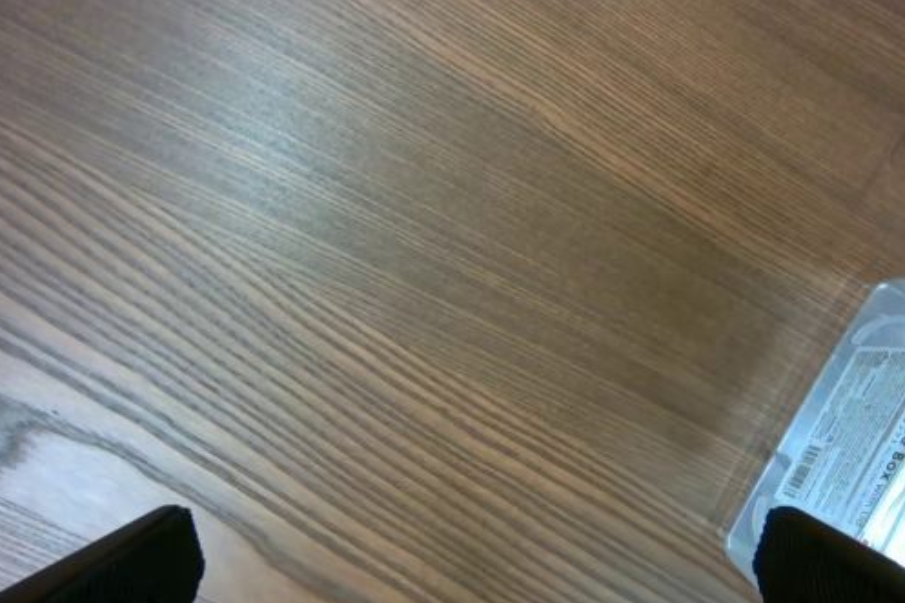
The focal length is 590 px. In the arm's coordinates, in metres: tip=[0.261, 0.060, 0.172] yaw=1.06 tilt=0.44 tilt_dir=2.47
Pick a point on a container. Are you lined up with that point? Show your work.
Container: at (873, 467)
Going straight down, the gripper lands at: (452, 387)
Error right in the image ≈ 0.161 m
Error up in the image ≈ -0.023 m
Image right, in the arm's axes = (cos(yaw), sin(yaw)) = (cos(1.06), sin(1.06)) = (0.489, 0.872)
Image up, in the arm's axes = (-sin(yaw), cos(yaw)) = (-0.872, 0.489)
Move = error right × image right + error up × image up = 0.161 × (0.489, 0.872) + (-0.023) × (-0.872, 0.489) = (0.099, 0.129) m
Goal = tip + move = (0.261, 0.060) + (0.099, 0.129) = (0.360, 0.189) m
Length of the move = √(0.099² + 0.129²) = 0.163 m
Lined up (within 0.02 m)? 0.163 ≥ 0.02, so no
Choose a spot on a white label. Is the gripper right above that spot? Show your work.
White label: at (893, 385)
Going straight down, the gripper lands at: (452, 387)
Error right in the image ≈ 0.178 m
Error up in the image ≈ 0.007 m
Image right, in the arm's axes = (cos(yaw), sin(yaw)) = (cos(1.06), sin(1.06)) = (0.489, 0.872)
Image up, in the arm's axes = (-sin(yaw), cos(yaw)) = (-0.872, 0.489)
Move = error right × image right + error up × image up = 0.178 × (0.489, 0.872) + 0.007 × (-0.872, 0.489) = (0.081, 0.159) m
Goal = tip + move = (0.261, 0.060) + (0.081, 0.159) = (0.342, 0.219) m
Length of the move = √(0.081² + 0.159²) = 0.178 m
Lined up (within 0.02 m)? 0.178 ≥ 0.02, so no
